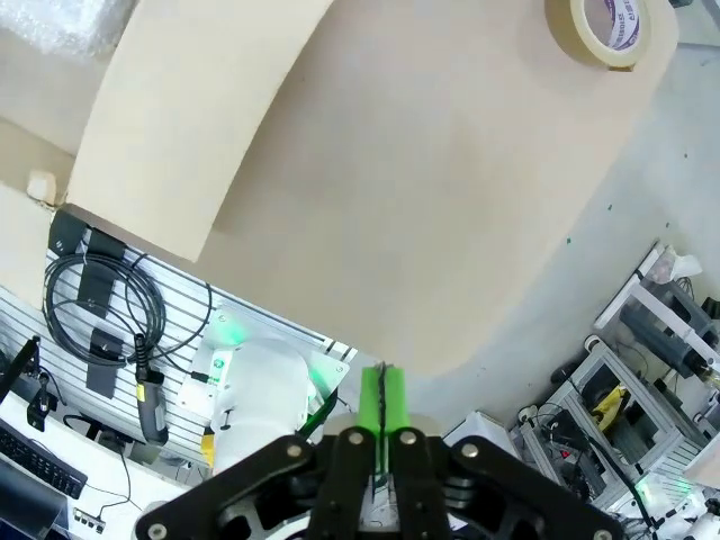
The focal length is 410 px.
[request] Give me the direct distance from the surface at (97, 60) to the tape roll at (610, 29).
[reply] ~52.6 cm
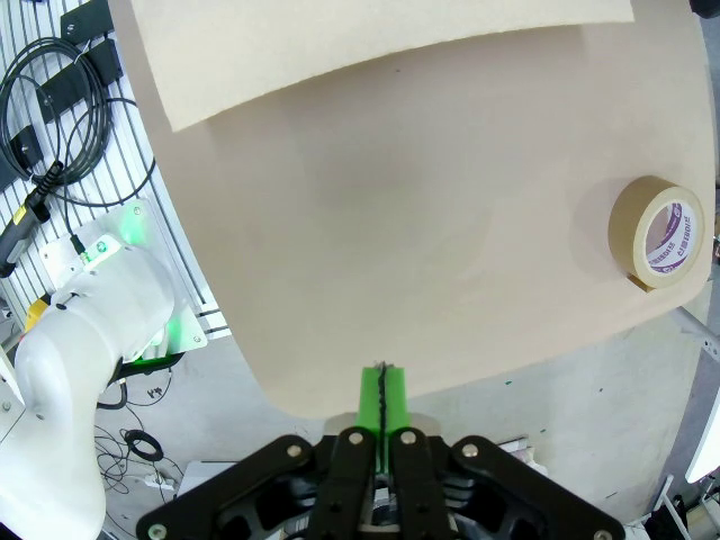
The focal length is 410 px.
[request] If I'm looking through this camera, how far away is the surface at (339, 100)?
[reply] ~32.0 cm
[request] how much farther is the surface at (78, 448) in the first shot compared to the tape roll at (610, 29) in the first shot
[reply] ~32.8 cm
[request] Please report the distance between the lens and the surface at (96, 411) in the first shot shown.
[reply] ~67.8 cm
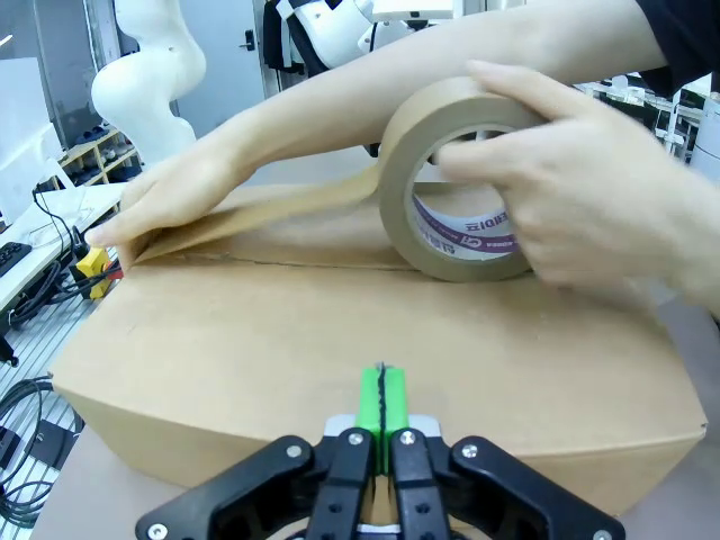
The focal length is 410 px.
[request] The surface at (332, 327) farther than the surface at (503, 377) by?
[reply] ~3.4 cm
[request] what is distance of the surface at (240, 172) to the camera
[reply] ~26.0 cm
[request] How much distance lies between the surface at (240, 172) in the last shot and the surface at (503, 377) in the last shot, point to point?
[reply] ~20.8 cm
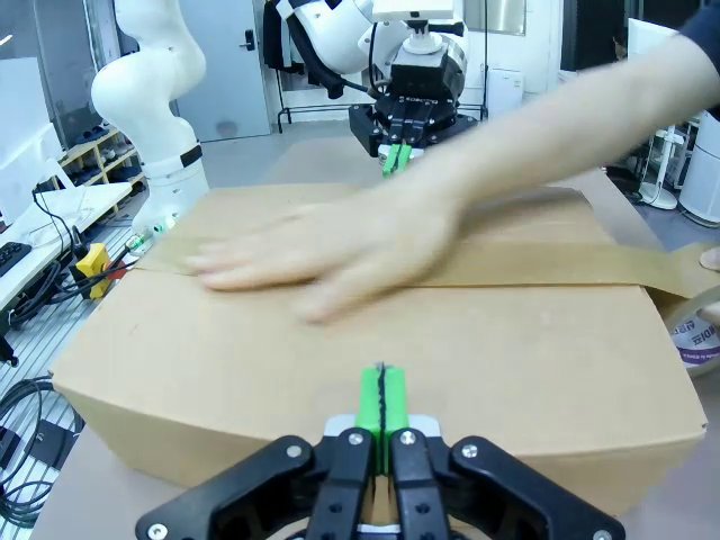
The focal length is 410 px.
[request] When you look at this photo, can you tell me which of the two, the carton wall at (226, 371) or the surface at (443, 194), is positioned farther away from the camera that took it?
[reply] the surface at (443, 194)
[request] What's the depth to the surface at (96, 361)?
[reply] ~19.3 cm
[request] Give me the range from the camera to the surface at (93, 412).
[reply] ~18.7 cm
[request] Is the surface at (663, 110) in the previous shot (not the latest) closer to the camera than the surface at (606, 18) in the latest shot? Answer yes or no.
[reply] yes
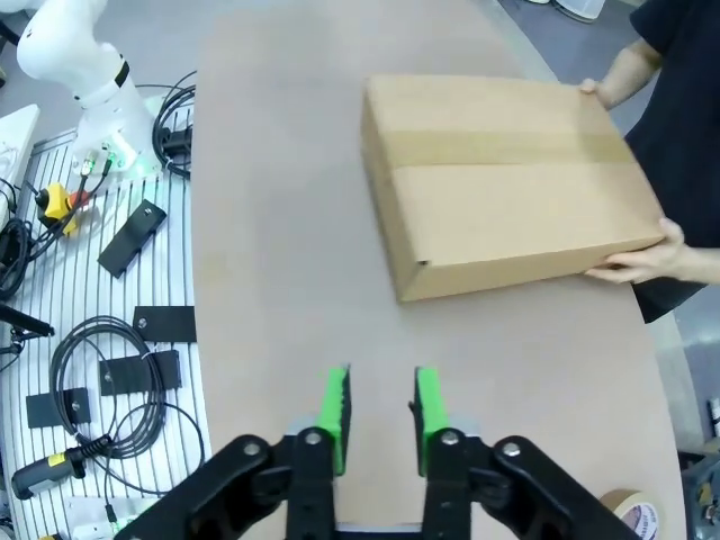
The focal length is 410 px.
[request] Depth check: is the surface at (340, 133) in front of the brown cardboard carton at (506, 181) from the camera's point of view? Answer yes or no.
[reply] no
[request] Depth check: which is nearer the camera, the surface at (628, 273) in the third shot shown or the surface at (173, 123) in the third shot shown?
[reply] the surface at (628, 273) in the third shot shown
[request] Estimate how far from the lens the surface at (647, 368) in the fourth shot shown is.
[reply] ~16.4 cm
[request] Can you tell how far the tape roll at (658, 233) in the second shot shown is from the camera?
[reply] ~35.7 cm
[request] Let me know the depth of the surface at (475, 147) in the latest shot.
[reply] ~41.1 cm
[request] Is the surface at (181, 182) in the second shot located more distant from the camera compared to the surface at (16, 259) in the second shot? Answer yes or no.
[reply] no
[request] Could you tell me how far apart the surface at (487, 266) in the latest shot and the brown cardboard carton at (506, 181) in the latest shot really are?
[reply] ~9.9 cm
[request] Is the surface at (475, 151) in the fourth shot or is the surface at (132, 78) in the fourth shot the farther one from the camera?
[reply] the surface at (132, 78) in the fourth shot
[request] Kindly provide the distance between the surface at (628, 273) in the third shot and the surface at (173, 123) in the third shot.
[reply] ~67.3 cm
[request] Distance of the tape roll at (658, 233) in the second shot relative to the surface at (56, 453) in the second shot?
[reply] ~64.3 cm
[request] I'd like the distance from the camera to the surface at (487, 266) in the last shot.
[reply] ~37.4 cm
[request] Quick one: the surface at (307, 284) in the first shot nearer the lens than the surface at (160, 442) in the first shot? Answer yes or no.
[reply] yes
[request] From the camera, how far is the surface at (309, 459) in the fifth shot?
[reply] ~9.3 cm
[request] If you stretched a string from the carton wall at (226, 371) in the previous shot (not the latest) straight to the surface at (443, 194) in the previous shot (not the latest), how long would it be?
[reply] ~16.0 cm
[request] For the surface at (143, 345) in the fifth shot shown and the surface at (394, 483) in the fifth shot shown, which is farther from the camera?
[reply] the surface at (143, 345) in the fifth shot shown
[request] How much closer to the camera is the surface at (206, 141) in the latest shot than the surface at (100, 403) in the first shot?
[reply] 10.6 cm
